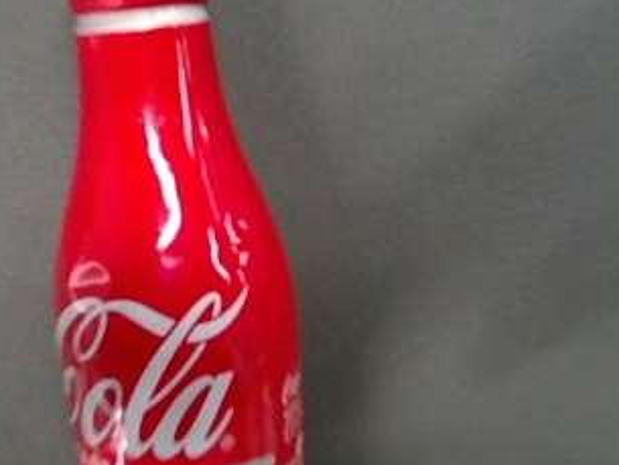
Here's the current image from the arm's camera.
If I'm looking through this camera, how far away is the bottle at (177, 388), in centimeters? 13.1 cm
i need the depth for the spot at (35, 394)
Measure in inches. 7.4 in
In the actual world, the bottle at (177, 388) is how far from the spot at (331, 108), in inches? 3.1 in
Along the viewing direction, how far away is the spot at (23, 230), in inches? 7.0 in
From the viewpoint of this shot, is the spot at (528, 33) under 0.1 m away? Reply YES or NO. NO
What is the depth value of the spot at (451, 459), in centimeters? 20.3 cm
